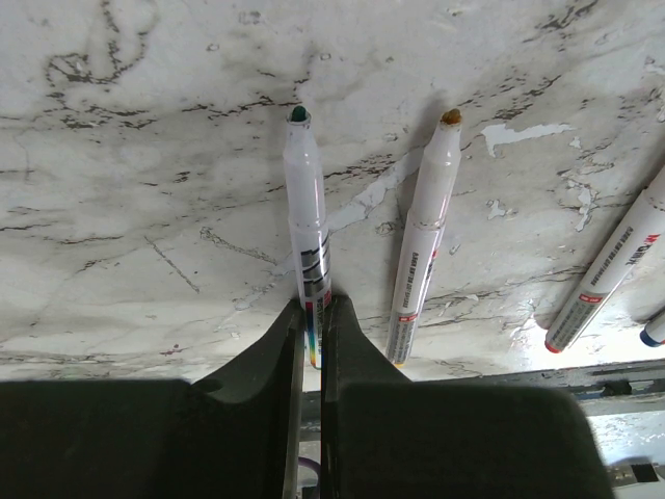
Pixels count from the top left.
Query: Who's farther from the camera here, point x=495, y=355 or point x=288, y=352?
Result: point x=495, y=355
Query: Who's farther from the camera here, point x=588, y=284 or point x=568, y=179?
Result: point x=588, y=284
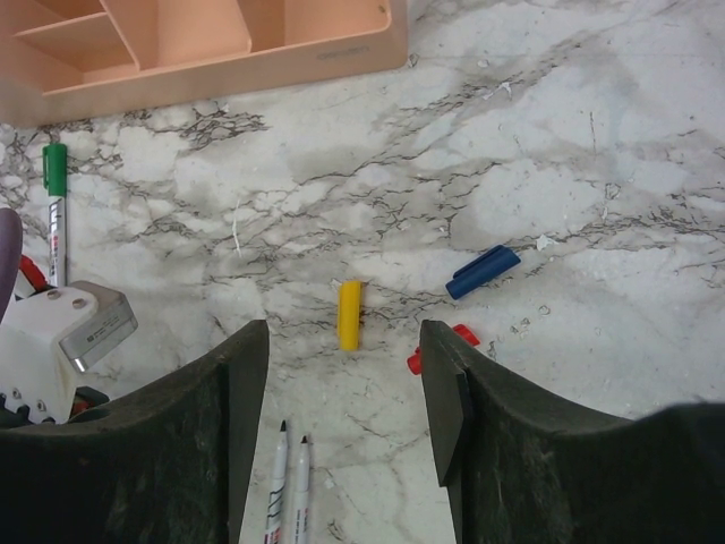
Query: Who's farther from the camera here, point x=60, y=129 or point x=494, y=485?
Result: point x=60, y=129
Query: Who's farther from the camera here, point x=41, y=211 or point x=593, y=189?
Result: point x=41, y=211
